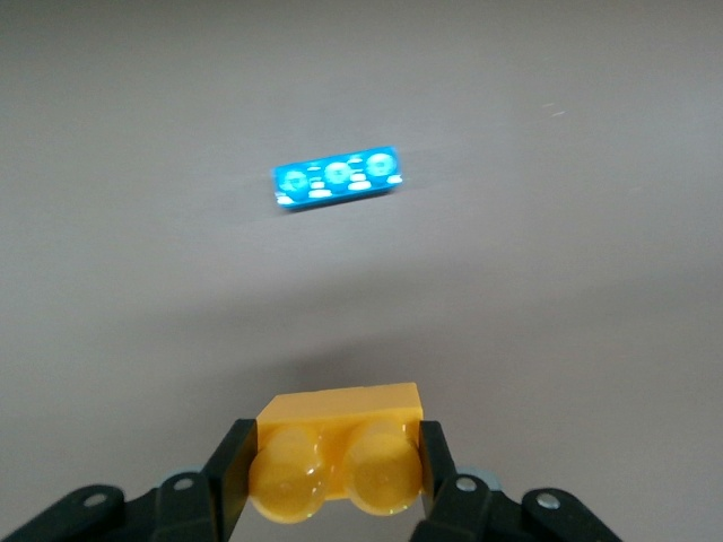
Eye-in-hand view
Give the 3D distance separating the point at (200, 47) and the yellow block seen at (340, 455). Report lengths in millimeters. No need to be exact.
344
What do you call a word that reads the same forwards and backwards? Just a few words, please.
A palindrome
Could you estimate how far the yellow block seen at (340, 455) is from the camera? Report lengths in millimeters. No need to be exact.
149
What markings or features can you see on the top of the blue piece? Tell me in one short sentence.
It has a row of three round shapes with bright, shiny highlights.
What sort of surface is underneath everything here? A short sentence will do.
It's a plain, smooth-looking grey surface.
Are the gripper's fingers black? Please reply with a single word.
Yes
